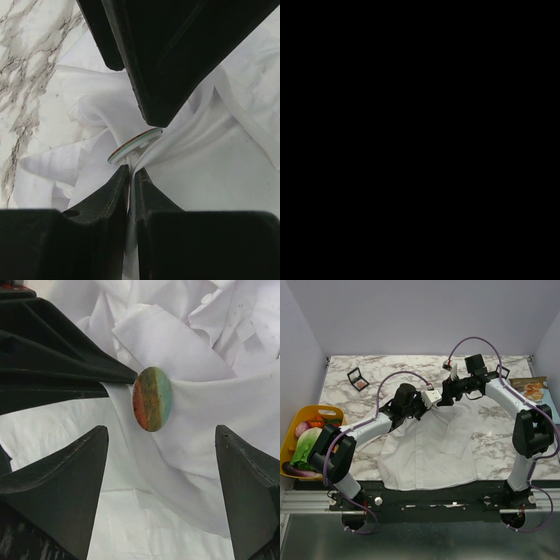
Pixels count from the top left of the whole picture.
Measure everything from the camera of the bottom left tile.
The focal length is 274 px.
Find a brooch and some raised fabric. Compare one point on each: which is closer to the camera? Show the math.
Brooch: at (153, 399), depth ≈ 17.7 cm
Raised fabric: at (239, 401), depth ≈ 20.1 cm
Comparison: 17.7 < 20.1
Closer to the camera: brooch
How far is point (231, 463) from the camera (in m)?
0.107
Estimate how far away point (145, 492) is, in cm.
30.5
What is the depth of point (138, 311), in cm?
19.9
